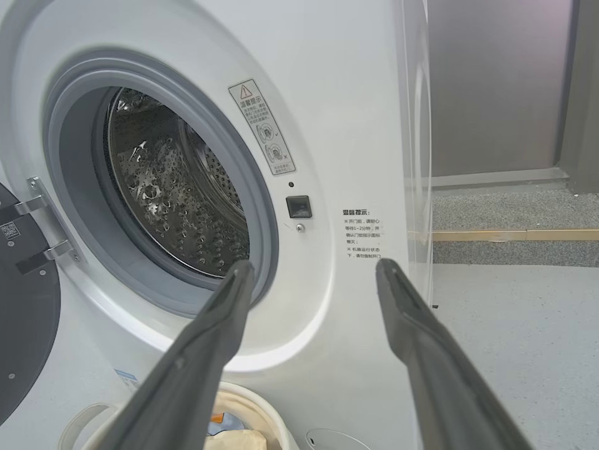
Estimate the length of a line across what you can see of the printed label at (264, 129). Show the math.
Real span ≈ 8.3 cm
Opposite edges: (240, 83), (287, 172)
Span in pixels = √((287 − 240)² + (172 − 83)²) = 101 px
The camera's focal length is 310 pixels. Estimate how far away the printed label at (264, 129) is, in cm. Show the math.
Distance from the camera = focal length × real span ÷ span in pixels = 310 × 8.3 ÷ 101 = 25.5 cm
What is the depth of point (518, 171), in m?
1.09
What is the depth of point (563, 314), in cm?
71.3
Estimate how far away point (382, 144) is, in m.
0.23
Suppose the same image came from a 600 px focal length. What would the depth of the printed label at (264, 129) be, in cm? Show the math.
Distance from the camera = focal length × real span ÷ span in pixels = 600 × 8.3 ÷ 101 = 49.3 cm
